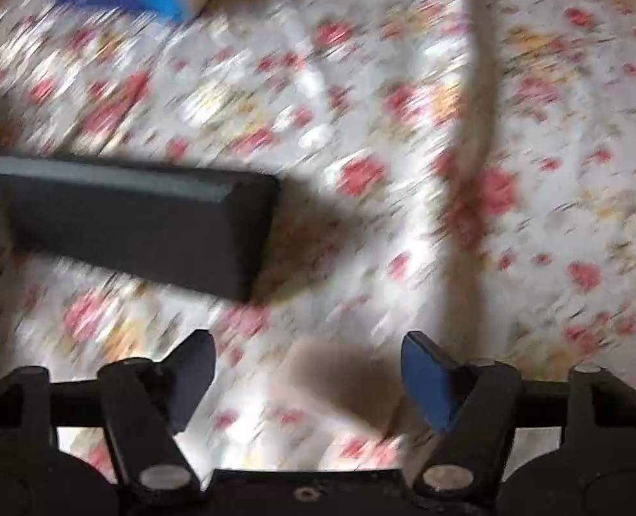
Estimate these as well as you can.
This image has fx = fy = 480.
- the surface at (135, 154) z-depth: 28.6 cm
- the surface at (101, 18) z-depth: 32.1 cm
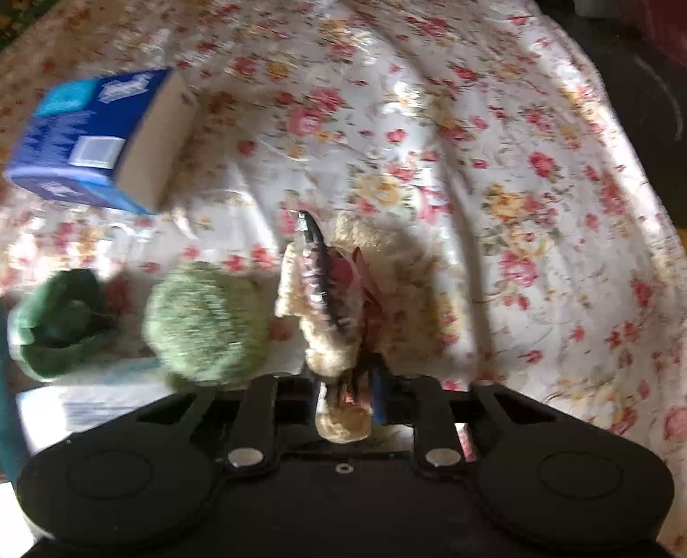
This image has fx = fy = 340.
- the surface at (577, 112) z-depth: 24.7 cm
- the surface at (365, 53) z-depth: 24.4 cm
